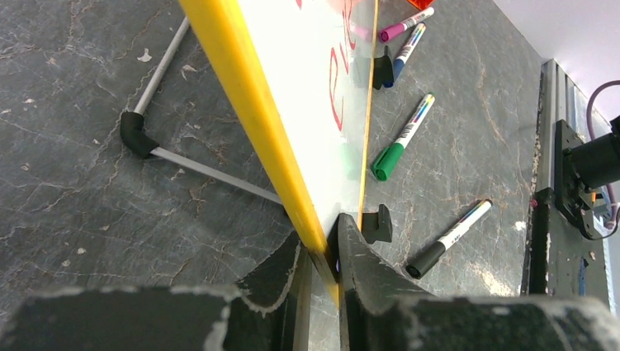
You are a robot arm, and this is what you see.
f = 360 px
Prompt: Work out how far point (19, 42) is from the camera's viewpoint.
A: 57.1 inches B: 7.3 inches C: 28.8 inches D: 14.5 inches
Response: B

Prompt: distance from camera to point (407, 16)?
A: 7.5 inches B: 16.4 inches C: 3.4 inches
Response: B

Prompt: Find the distance between point (475, 163) and the camera.
A: 9.4 inches B: 14.4 inches C: 6.2 inches
Response: B

Prompt: Range to point (547, 102)?
A: 96.7 inches B: 46.4 inches C: 201.7 inches D: 22.2 inches
Response: D

